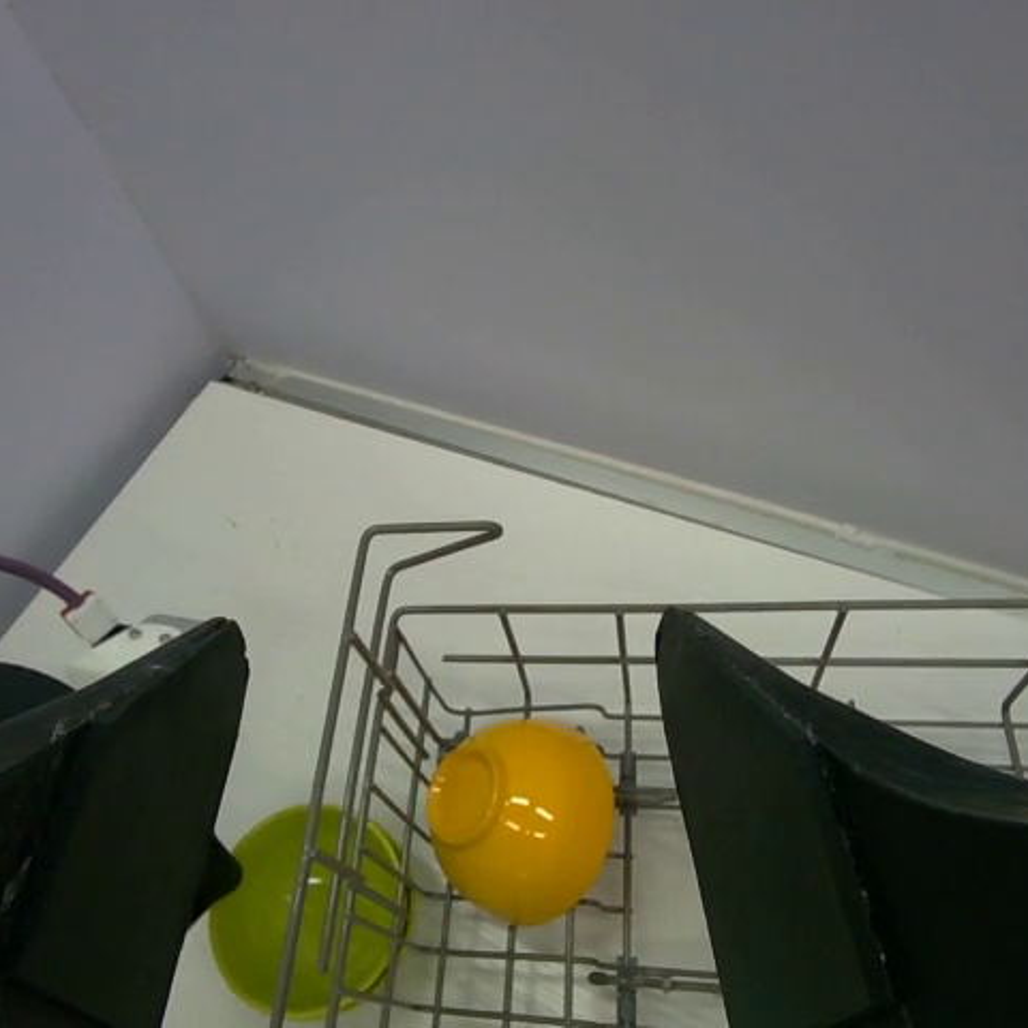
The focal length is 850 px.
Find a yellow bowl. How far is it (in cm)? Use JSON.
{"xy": [521, 797], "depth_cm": 42.6}
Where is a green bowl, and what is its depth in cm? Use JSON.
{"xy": [249, 921], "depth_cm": 49.0}
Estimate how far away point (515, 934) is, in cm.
48.6
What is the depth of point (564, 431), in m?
0.69
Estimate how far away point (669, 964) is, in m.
0.47
